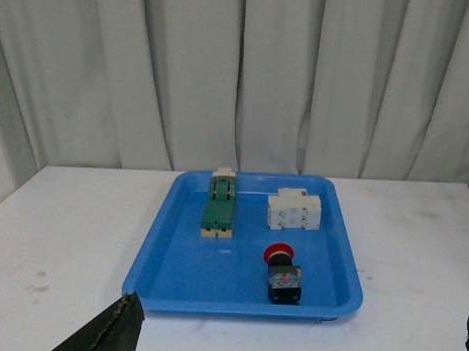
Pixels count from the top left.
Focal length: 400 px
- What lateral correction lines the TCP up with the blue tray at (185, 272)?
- The lateral move that lines the hand up with the blue tray is 10.5 centimetres left.
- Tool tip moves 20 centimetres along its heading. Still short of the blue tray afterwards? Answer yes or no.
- Yes
